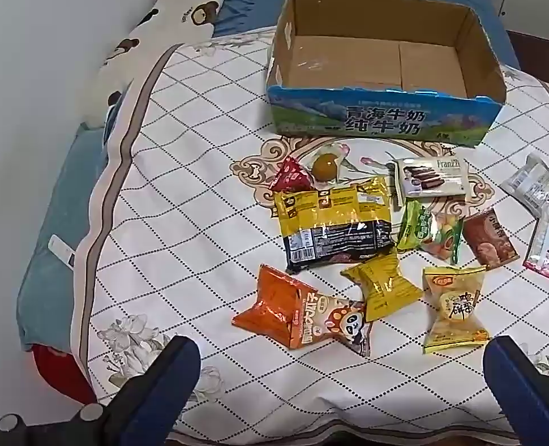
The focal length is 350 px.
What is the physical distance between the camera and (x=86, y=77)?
0.968 m

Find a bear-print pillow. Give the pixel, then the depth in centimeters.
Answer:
(168, 17), 109.2 centimeters

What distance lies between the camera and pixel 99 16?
3.174ft

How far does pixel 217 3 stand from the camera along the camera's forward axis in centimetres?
117.5

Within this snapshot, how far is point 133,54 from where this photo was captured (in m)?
0.987

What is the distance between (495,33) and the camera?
90.4cm

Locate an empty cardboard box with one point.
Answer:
(383, 63)

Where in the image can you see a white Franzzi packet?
(431, 179)

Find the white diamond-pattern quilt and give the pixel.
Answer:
[179,215]

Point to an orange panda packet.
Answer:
[304,314]

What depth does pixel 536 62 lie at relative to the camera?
52.08 inches

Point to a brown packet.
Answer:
[490,238]
